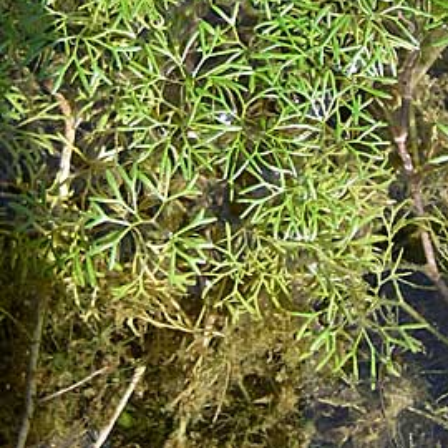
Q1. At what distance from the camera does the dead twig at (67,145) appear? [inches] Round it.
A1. approx. 29 inches

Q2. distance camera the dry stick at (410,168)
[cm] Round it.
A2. approx. 77 centimeters

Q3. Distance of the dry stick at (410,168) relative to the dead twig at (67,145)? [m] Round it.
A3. approx. 0.16 meters

